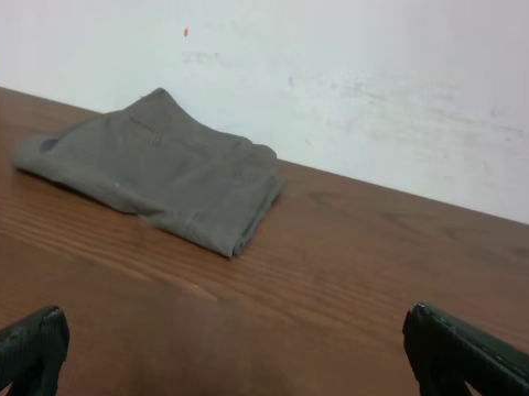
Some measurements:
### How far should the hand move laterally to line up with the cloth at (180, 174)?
My estimate is 7.1cm to the left.

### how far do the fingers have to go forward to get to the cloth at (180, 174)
34.2cm in the pointing direction.

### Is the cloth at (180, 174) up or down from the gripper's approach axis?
You'd move down.

